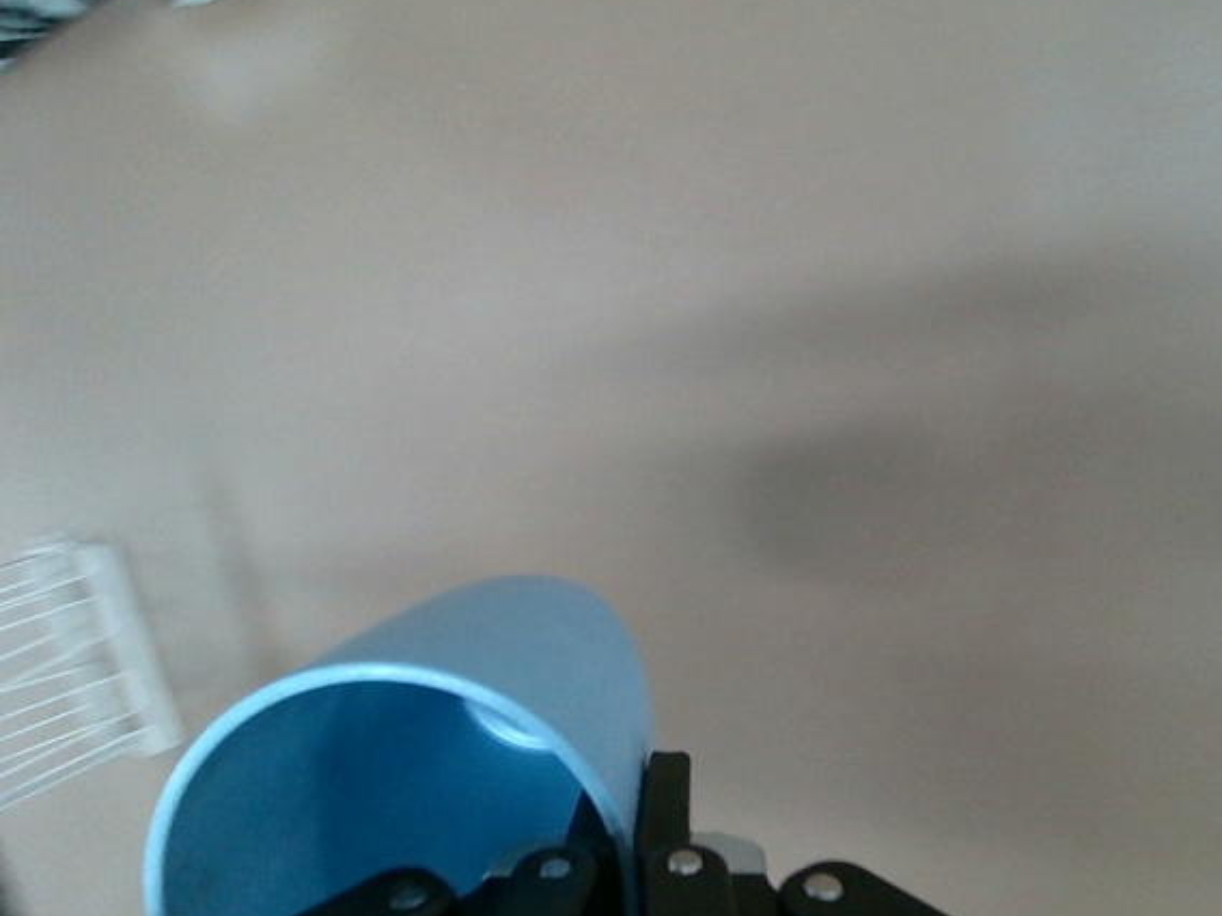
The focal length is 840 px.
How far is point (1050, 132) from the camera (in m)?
0.33
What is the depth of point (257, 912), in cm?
14.9
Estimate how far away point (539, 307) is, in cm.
48.7
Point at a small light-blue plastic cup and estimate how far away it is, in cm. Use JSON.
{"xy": [442, 742], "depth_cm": 21.5}
